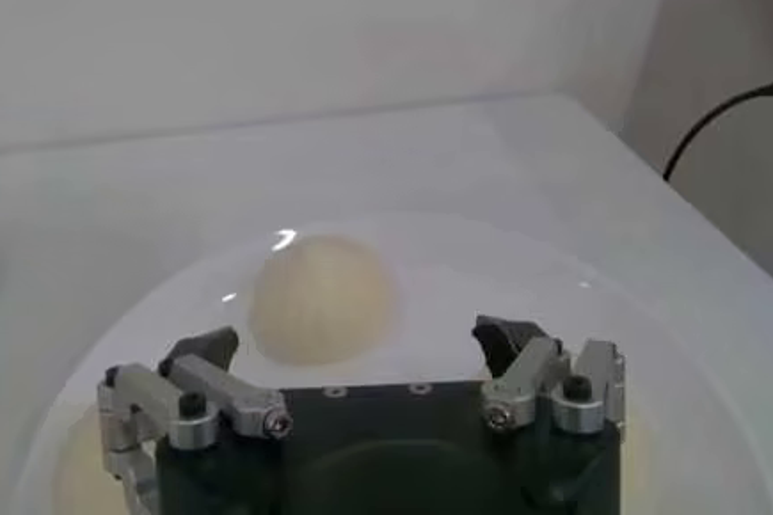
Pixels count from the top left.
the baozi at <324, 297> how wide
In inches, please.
I'd estimate 3.4 inches.

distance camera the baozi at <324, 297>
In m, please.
Roughly 0.341 metres.

